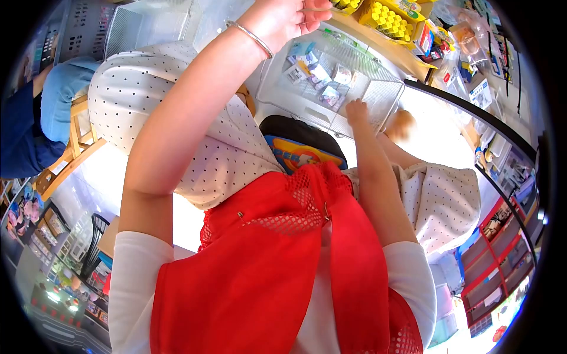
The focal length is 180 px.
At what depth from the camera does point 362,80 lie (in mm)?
504

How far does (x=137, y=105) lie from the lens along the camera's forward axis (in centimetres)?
16.9

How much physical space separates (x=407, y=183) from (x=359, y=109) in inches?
11.20

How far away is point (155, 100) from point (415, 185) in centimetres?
45.9

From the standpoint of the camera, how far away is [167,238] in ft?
0.649

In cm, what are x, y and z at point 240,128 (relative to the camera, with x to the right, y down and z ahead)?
(-6.2, -9.4, 34.0)

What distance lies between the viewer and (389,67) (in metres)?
0.471

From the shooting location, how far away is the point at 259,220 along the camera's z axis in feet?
0.789

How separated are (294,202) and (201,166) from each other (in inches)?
6.21

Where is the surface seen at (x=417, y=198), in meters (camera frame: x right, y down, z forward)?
(0.285, 0.042, 0.274)

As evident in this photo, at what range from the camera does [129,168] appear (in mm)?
181

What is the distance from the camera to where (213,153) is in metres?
0.280

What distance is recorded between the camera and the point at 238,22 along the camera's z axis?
12.2cm

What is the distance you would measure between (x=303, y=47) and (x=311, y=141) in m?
0.289

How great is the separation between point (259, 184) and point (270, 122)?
0.225m

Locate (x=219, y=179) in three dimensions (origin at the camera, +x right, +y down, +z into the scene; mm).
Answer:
(-89, 4, 296)

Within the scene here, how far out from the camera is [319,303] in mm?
151
